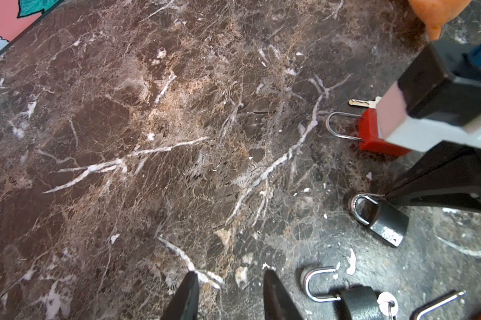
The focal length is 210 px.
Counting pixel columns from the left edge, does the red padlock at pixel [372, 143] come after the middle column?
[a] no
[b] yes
[b] yes

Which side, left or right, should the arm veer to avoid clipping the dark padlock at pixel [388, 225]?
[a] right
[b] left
[b] left

